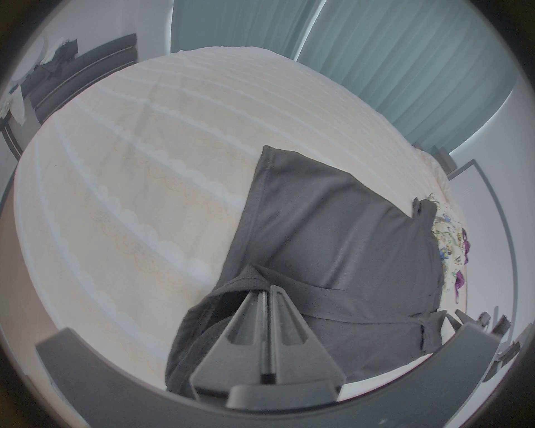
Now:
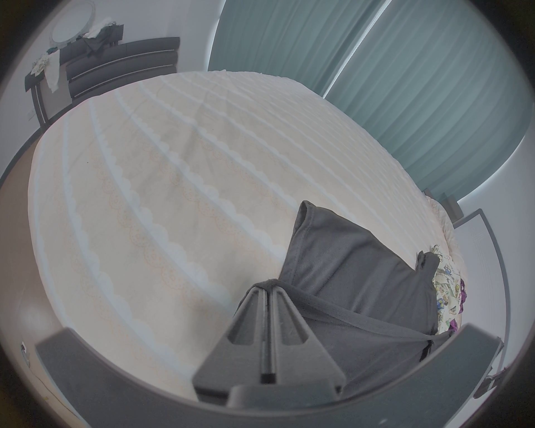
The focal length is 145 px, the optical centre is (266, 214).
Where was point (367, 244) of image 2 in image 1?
[349, 188]
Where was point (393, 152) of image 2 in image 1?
[376, 107]
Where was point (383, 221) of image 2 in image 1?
[368, 166]
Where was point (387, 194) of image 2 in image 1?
[370, 142]
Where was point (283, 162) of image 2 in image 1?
[241, 116]
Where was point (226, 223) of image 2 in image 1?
[176, 181]
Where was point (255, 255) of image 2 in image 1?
[208, 207]
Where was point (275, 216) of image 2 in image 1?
[231, 165]
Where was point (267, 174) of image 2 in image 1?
[222, 129]
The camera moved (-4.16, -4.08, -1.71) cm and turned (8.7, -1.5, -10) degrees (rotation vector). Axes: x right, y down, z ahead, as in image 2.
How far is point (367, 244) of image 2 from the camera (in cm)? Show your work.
In image 1: (349, 188)
Lens distortion: too large to triangulate
Estimated depth ≈ 22.5 cm
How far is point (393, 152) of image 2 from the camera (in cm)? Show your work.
In image 1: (376, 107)
Lens distortion: too large to triangulate
Estimated depth ≈ 103.8 cm
